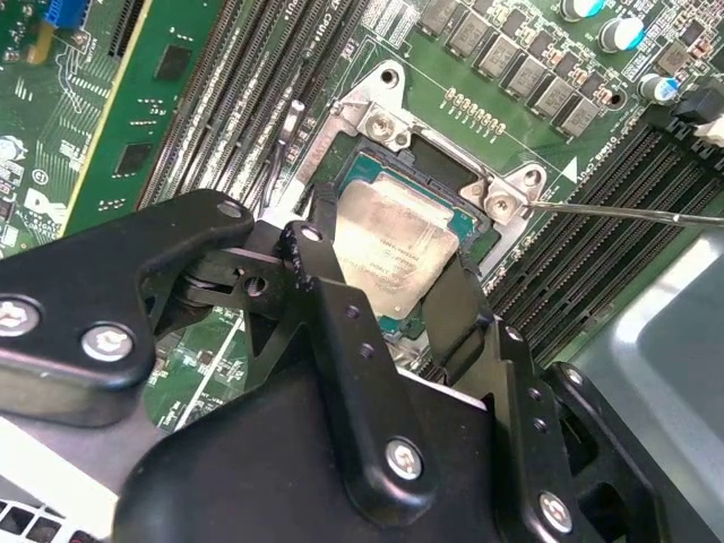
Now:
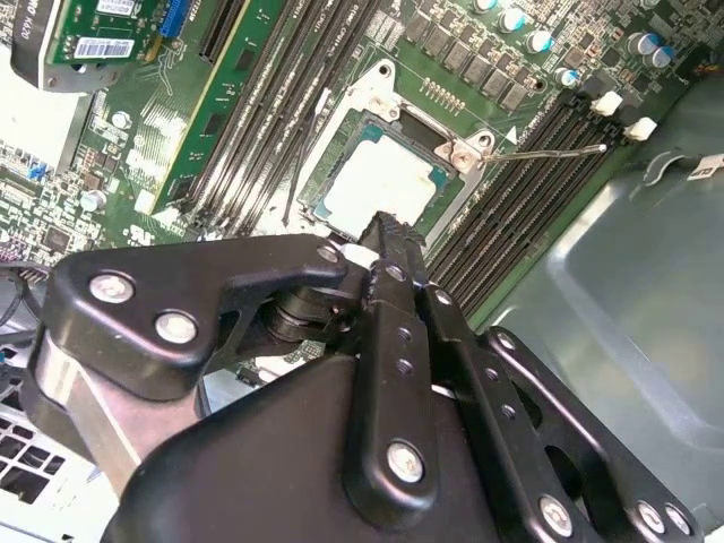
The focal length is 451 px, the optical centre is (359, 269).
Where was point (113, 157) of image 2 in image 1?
[6, 199]
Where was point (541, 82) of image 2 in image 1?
[618, 94]
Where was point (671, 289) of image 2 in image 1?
out of view
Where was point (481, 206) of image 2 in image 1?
[524, 268]
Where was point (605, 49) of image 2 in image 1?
[719, 45]
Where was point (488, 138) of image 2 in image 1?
[536, 174]
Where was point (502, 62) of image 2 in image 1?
[563, 66]
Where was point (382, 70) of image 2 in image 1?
[386, 77]
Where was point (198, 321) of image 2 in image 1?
on the gripper
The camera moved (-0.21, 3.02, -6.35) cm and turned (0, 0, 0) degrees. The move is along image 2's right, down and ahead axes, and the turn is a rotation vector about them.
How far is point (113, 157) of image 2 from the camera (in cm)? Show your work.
Same point in image 1: (6, 199)
Lens distortion: small
Without the rotation = (6, 199) rotated by (0, 0, 0) degrees = (6, 199)
Disparity in x = 6 - 113 = -107 px
Pixels from centre = 6 - 359 = -353 px
Depth = (focal length * move right - pixels from centre * move ahead) / disparity = (451 * (-0.21) - (-353) * (-6.35)) / (-107) = (-94.71 - 2241.55) / (-107) = -2336.26 / (-107) = 21.8 cm
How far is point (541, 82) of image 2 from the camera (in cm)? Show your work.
Same point in image 1: (618, 94)
Lens distortion: small
Without the rotation = (618, 94) rotated by (0, 0, 0) degrees = (618, 94)
Disparity in x = 618 - 541 = 77 px
Pixels from centre = 618 - 359 = 259 px
Depth = (focal length * move right - pixels from centre * move ahead) / disparity = (451 * (-0.21) - 259 * (-6.35)) / 77 = (-94.71 - (-1644.65)) / 77 = 1549.94 / 77 = 20.1 cm
